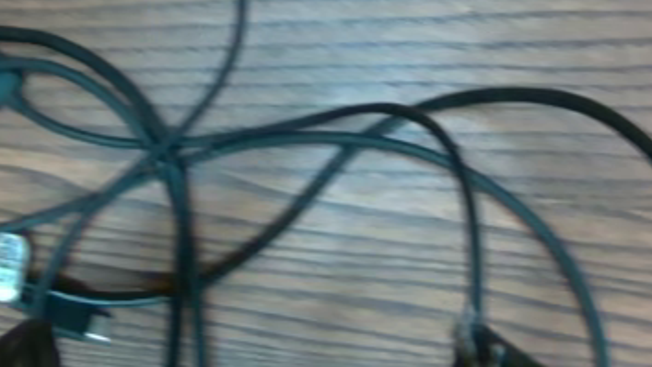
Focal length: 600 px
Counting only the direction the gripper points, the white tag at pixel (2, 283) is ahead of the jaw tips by 8.0 centimetres.
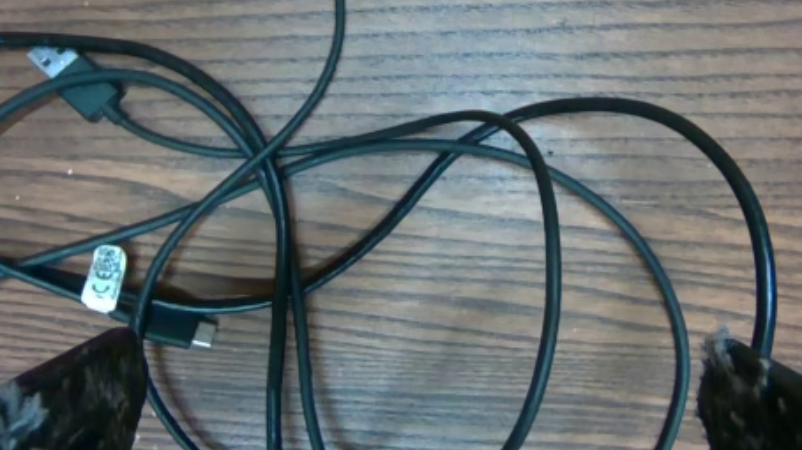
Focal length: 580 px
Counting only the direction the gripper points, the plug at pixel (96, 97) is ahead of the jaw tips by 11.1 centimetres.
